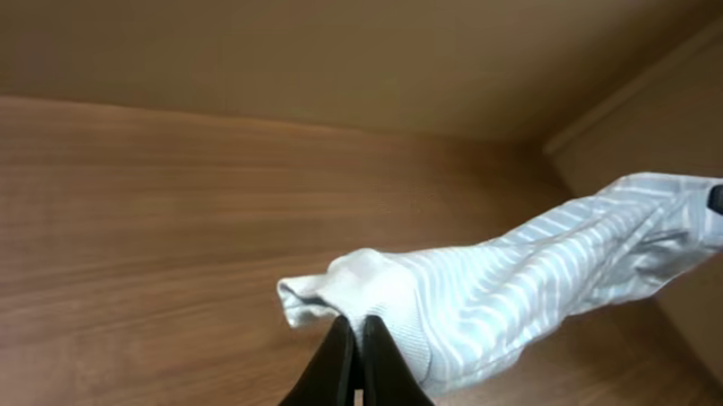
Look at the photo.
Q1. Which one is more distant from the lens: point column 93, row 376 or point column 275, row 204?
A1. Point column 275, row 204

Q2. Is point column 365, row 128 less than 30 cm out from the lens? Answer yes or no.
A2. No

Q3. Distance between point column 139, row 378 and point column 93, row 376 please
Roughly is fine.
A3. Approximately 3 cm

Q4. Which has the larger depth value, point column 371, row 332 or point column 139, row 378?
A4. Point column 139, row 378

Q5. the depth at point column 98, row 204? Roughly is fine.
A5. Approximately 37 cm

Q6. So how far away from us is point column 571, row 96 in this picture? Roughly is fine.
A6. Approximately 78 cm

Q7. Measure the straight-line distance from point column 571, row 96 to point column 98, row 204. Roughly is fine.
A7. Approximately 85 cm

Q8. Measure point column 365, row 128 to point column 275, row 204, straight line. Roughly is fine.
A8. Approximately 25 cm

